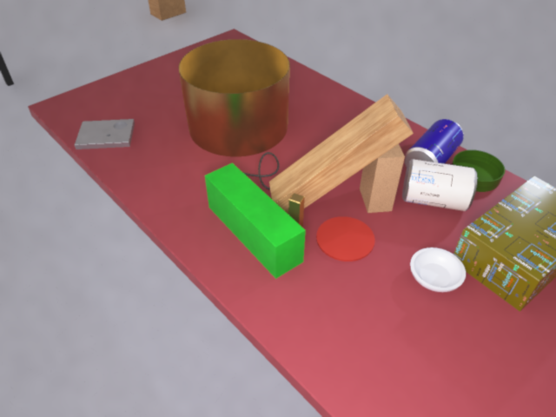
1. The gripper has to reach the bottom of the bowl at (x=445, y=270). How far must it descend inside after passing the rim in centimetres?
about 1.7 centimetres
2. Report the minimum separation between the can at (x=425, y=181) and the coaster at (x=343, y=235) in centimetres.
about 8.3 centimetres
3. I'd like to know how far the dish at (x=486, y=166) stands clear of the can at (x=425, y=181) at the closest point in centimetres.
about 1.2 centimetres
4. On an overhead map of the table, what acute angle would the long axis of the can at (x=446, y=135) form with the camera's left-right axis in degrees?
about 52°
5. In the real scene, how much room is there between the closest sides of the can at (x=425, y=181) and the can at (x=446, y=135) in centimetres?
about 0.5 centimetres
